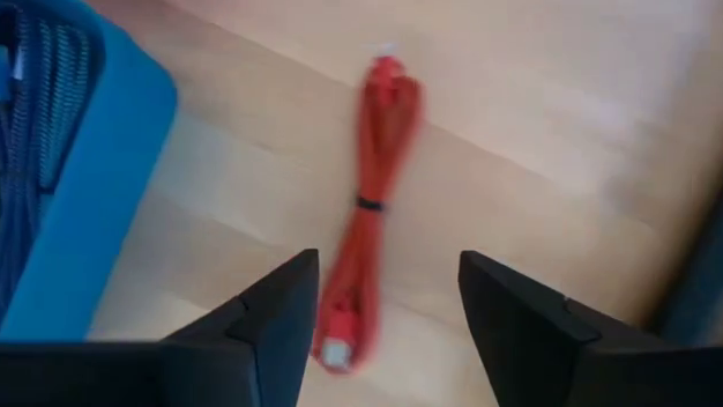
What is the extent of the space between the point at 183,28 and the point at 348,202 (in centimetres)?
12.4

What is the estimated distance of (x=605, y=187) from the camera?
20.3 centimetres

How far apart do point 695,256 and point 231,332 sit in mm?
240

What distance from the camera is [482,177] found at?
20.1 centimetres

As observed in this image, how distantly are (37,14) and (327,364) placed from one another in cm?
21.7

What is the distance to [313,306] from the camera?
3.94 inches

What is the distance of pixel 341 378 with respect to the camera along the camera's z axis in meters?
0.21

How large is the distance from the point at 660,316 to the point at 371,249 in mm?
160

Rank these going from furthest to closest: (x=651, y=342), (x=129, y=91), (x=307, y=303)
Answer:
(x=129, y=91)
(x=307, y=303)
(x=651, y=342)

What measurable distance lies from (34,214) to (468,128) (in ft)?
0.73

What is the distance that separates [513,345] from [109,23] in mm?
160

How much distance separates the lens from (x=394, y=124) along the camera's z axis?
183 mm

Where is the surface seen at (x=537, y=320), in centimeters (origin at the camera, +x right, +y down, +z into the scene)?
(3.2, 2.2, 6.9)

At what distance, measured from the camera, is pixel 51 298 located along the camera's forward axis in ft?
0.51

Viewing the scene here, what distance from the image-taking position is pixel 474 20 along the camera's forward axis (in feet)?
0.63

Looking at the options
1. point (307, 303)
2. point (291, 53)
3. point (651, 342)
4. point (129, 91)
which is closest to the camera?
point (651, 342)

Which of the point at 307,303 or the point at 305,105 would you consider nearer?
the point at 307,303

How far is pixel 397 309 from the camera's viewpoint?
20.8cm

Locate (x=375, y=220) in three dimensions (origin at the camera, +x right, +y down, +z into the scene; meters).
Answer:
(0.007, 0.008, 0.192)

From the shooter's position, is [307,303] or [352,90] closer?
[307,303]

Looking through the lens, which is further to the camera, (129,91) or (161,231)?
(161,231)

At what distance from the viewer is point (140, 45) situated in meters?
0.19

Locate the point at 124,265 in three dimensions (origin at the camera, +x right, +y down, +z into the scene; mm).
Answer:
(-130, 34, 203)
